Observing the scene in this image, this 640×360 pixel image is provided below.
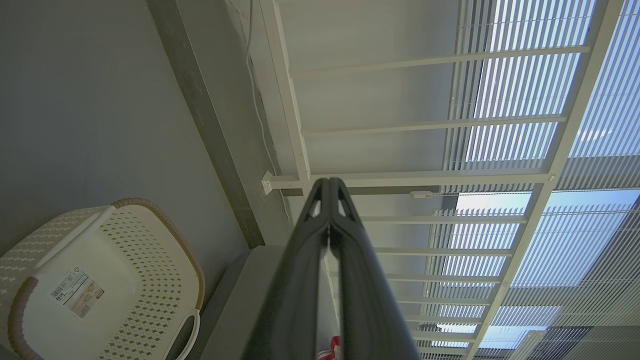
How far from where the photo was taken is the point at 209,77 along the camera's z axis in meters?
0.64

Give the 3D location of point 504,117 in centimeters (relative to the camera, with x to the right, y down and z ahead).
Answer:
(60.2, -17.8, 78.1)

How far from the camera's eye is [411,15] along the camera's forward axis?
798 millimetres

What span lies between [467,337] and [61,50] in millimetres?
2061

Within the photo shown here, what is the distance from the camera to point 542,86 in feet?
2.37

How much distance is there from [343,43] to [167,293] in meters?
0.90

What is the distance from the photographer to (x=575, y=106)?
649 millimetres

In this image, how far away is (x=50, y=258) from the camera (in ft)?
0.78

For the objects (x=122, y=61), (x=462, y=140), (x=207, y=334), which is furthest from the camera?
(x=462, y=140)

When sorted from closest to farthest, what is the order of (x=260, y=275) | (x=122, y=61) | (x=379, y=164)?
(x=122, y=61) → (x=260, y=275) → (x=379, y=164)

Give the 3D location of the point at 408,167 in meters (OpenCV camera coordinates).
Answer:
(0.406, -0.018, 1.112)

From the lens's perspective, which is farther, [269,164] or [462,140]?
[269,164]

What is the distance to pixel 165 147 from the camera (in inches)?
23.07

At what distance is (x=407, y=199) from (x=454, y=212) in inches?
7.89

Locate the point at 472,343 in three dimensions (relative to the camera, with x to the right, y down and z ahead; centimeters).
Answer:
(92.8, 104.5, 142.6)

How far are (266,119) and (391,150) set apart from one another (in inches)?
21.98

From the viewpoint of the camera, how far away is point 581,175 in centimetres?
94.4

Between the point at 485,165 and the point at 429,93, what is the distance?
1.109 ft

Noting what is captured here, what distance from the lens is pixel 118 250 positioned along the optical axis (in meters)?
0.45

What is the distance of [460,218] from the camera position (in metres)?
1.00

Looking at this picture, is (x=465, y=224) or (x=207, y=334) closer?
(x=207, y=334)

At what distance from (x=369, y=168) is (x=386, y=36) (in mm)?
551

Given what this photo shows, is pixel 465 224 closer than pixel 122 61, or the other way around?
pixel 122 61
